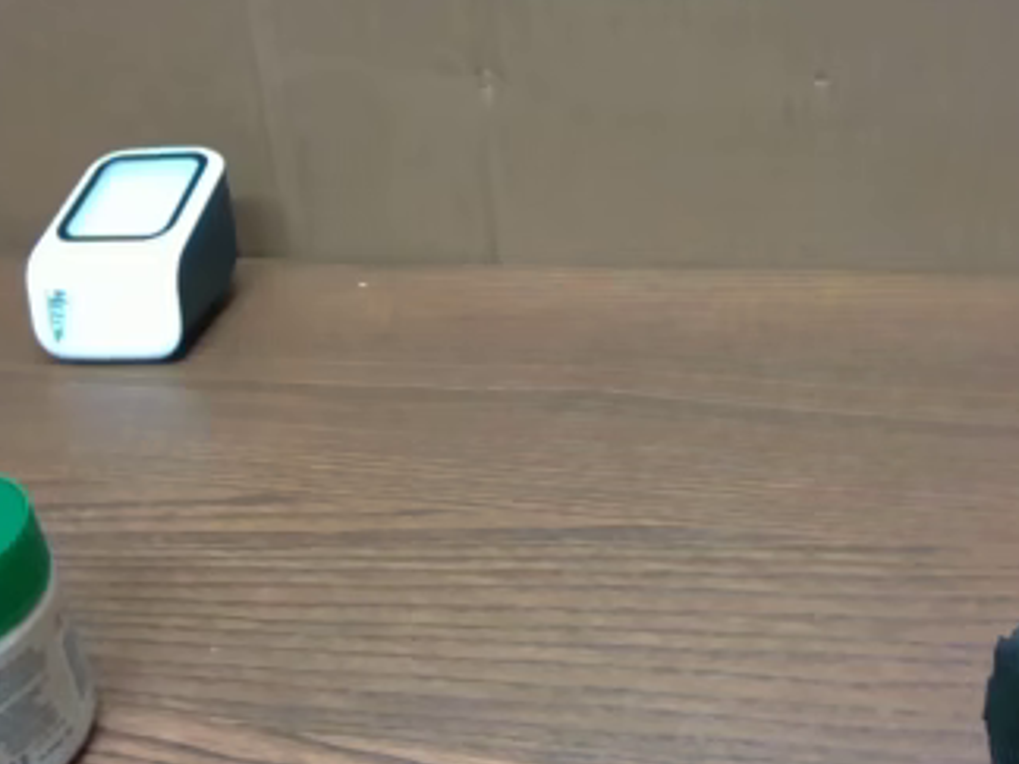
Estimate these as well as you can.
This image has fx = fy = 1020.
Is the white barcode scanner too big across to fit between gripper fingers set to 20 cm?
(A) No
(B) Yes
(A) No
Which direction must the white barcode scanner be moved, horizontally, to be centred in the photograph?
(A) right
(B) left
(A) right
